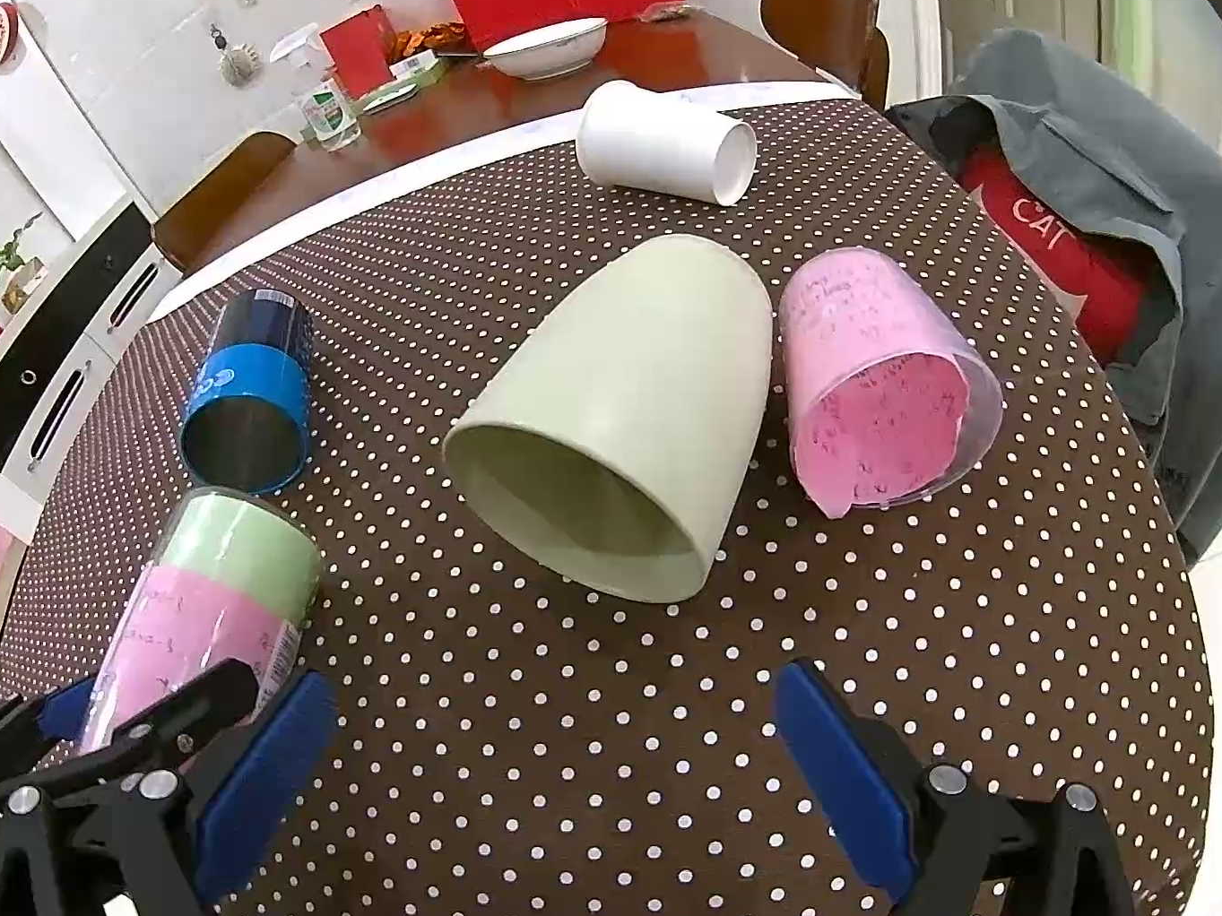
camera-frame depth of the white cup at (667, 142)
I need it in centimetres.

It's 24.5 centimetres away.

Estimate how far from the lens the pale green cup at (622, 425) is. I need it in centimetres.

Roughly 11.9 centimetres from the viewpoint.

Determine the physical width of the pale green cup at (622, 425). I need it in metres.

Just about 0.070 metres.

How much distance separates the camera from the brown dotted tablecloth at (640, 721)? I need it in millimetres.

Roughly 154 millimetres from the viewpoint.

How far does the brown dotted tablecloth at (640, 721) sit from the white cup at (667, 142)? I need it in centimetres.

About 28.0 centimetres apart.

